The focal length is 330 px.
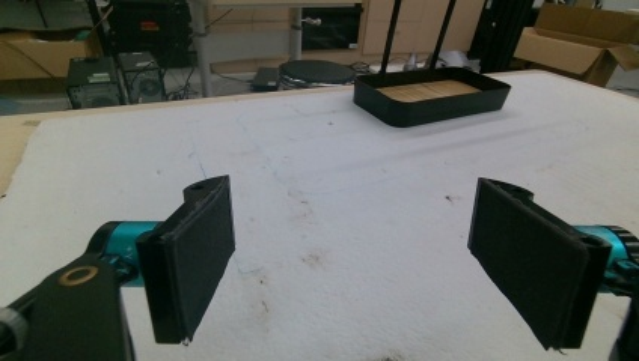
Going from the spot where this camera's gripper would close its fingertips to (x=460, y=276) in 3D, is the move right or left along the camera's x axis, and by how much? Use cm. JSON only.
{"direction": "right", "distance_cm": 7.5}

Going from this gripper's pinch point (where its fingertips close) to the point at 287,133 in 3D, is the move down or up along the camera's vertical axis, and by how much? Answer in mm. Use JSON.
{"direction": "up", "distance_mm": 56}

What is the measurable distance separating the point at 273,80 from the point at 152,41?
3.102ft

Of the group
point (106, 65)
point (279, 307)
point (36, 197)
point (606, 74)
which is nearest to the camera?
point (279, 307)

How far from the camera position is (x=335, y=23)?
279.8 centimetres

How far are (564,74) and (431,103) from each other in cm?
186.5

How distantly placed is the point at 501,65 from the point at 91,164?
1508mm

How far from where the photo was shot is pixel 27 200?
0.738ft

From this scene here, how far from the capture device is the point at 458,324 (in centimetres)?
16.9

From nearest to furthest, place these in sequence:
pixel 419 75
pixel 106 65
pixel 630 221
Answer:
pixel 630 221 < pixel 419 75 < pixel 106 65

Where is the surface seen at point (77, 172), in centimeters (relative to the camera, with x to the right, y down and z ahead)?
(-19.0, -0.7, 25.5)

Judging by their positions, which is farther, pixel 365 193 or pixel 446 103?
pixel 446 103

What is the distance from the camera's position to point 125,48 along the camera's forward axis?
7.739 feet

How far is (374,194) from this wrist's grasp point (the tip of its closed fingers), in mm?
148

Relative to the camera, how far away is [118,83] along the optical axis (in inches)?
51.34

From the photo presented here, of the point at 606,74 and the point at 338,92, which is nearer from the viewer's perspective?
the point at 338,92

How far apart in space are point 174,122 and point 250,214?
0.171m

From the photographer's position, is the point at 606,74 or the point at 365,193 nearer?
the point at 365,193

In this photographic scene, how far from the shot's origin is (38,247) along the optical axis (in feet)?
0.627

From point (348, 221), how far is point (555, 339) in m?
0.164

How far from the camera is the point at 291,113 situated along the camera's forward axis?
377mm

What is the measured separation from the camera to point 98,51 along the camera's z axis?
2.066 metres

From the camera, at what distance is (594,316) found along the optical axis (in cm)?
17.9

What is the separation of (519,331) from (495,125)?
0.946 ft

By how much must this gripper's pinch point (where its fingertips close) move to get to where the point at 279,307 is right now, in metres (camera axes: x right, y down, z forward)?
(-0.030, 0.059, 0.056)

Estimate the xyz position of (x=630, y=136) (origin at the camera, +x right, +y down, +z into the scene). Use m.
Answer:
(0.380, -0.054, 0.397)

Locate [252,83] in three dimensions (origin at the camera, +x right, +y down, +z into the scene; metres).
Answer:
(-0.472, -0.683, 2.294)
